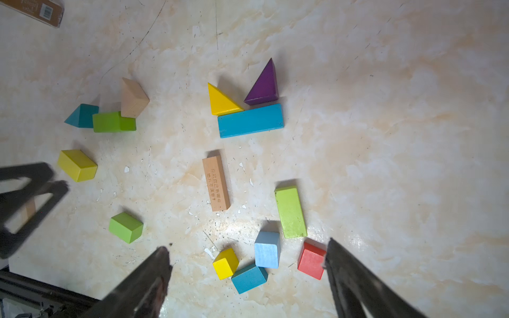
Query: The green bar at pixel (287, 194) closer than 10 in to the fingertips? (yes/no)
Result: Yes
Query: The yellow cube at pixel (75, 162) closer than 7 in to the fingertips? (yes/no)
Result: No
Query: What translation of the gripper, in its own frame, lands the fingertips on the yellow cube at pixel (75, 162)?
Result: Left: 12.7 in, then down: 2.8 in, then forward: 8.7 in
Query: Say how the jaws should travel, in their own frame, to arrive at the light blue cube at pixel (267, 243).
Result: Right: 0.9 in, then down: 4.4 in, then forward: 3.8 in
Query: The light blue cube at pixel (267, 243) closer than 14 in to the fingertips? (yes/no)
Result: Yes
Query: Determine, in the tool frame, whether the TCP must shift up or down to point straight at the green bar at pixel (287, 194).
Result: Down
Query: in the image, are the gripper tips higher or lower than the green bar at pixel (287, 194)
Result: Lower
